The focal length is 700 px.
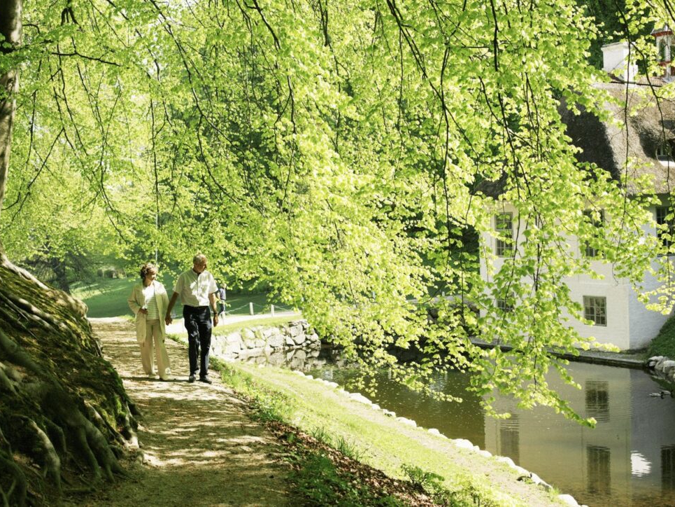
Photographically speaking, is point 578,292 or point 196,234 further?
point 578,292

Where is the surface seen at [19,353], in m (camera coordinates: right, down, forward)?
(-2.66, 0.84, 5.86)

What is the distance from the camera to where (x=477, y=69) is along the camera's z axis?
574cm

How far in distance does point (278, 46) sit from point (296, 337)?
826 inches

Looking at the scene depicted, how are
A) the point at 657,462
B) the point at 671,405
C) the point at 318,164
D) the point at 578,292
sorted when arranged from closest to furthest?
1. the point at 318,164
2. the point at 657,462
3. the point at 671,405
4. the point at 578,292

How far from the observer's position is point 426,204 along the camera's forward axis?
859 cm

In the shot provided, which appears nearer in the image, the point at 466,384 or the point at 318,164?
the point at 318,164

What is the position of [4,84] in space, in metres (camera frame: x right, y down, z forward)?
(-4.74, -2.40, 9.96)

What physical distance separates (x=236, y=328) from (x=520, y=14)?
21.0 m

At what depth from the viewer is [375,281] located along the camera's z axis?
32.6ft

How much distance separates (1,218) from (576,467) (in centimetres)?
1617

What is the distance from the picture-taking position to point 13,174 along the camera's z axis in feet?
50.7

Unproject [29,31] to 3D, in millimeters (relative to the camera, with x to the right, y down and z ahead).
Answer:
(-6655, -4791, 15096)

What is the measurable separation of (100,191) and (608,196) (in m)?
7.95

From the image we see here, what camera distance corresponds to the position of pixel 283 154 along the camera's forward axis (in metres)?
8.12

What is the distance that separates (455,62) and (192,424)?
188 inches

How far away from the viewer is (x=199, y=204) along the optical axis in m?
11.9

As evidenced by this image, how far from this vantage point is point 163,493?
5647 millimetres

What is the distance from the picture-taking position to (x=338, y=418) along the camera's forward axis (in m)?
12.0

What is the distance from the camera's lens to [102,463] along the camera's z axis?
18.8 feet

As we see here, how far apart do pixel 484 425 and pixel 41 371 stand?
42.2ft

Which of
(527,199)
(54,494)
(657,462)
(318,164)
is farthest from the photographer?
(657,462)

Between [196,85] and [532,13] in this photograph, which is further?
[196,85]
